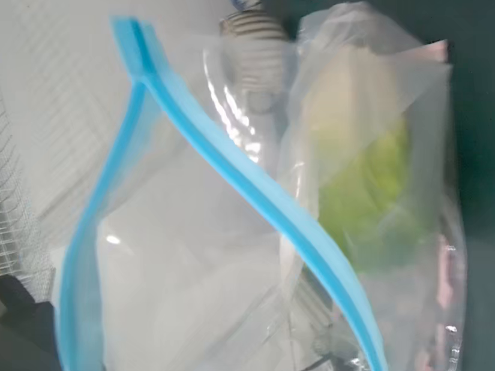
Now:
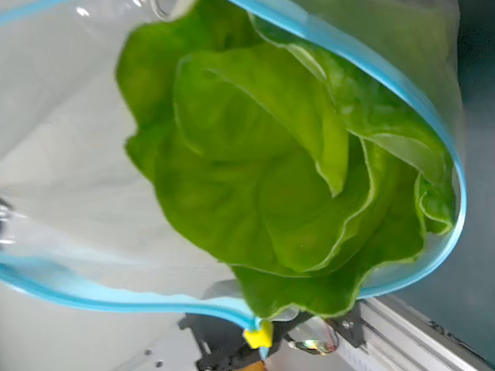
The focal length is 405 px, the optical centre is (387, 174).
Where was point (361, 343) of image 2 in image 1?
out of view
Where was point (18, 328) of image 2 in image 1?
out of view
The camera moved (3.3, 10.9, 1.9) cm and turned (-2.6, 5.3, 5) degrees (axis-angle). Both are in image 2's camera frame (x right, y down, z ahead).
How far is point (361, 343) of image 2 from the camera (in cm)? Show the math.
In image 1: out of view, so can't triangulate
Depth by eye: about 47.1 cm
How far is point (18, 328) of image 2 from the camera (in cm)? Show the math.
In image 1: out of view, so can't triangulate
Depth by eye: about 59.6 cm
